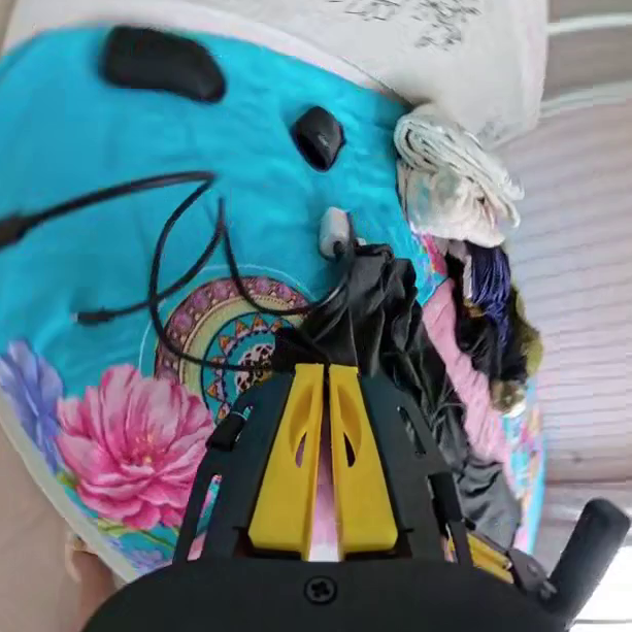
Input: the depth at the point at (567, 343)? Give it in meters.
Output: Estimated at 1.74 meters.
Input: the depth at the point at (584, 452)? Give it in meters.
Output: Estimated at 1.94 meters.
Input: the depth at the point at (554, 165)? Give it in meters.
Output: Estimated at 1.24 meters.
